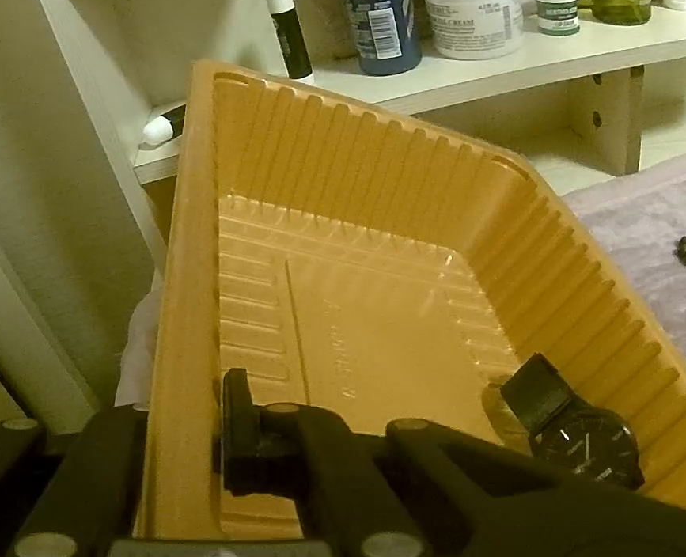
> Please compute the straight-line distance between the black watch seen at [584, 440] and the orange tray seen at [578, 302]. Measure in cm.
Around 7.7 cm.
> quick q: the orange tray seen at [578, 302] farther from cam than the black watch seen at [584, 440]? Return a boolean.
true
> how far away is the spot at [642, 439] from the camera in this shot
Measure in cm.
It's roughly 20.5 cm from the lens.
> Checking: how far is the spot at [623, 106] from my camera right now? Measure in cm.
About 36.1 cm from the camera.
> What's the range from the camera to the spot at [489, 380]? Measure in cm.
Somewhere near 26.5 cm.
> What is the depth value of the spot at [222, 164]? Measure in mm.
286 mm, roughly.
